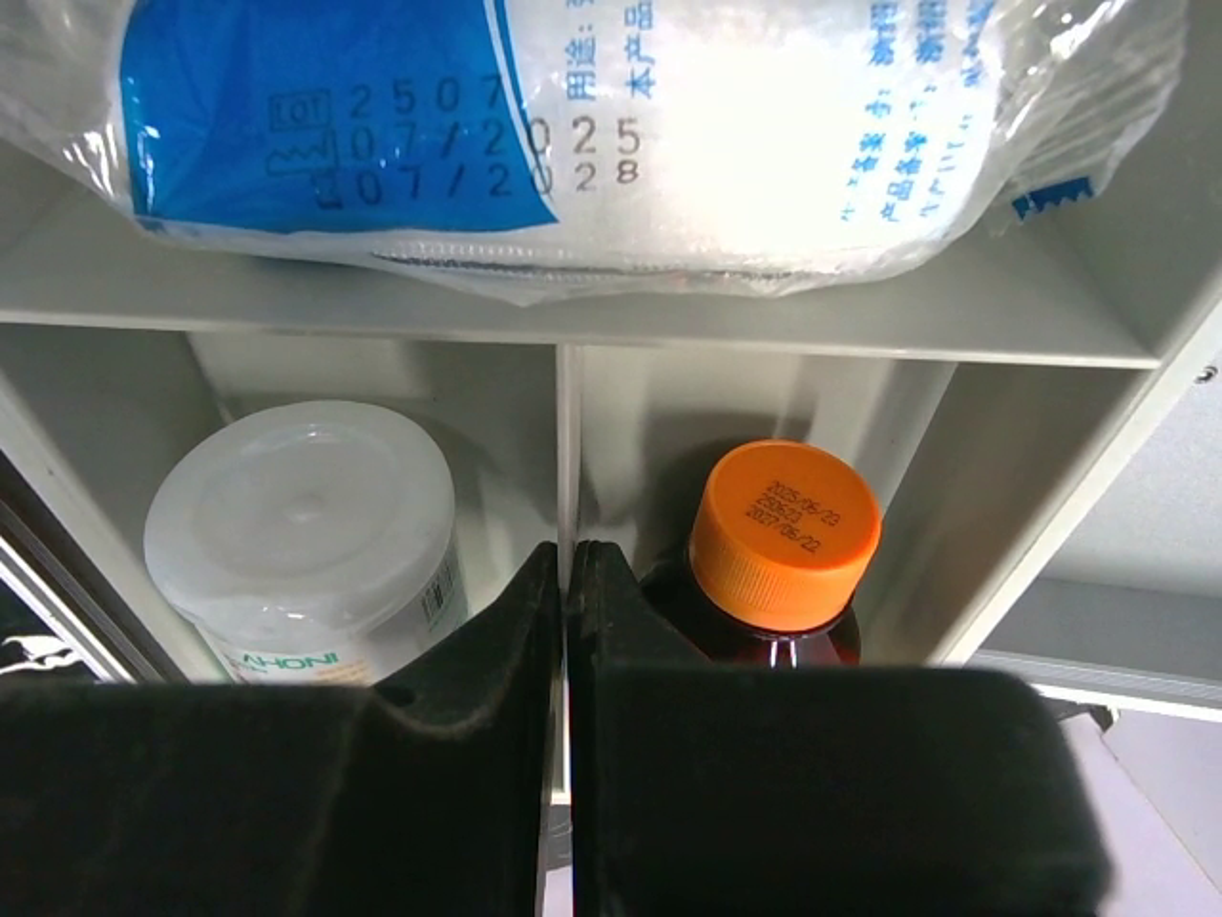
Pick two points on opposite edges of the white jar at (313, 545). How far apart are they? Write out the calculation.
True span ≈ 4.4 cm
Opposite edges: (147, 569), (453, 526)
Span in the image = √((453 − 147)² + (569 − 526)²) = 309 px
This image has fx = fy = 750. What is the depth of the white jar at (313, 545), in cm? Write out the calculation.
Depth = focal length × true span ÷ span in the image = 750 × 4.4 ÷ 309 = 10.7 cm
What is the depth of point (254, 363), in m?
0.141
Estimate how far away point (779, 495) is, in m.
0.123
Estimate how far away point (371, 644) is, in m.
0.113
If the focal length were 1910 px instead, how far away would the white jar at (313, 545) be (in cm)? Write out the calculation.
Depth = focal length × true span ÷ span in the image = 1910 × 4.4 ÷ 309 = 27.2 cm
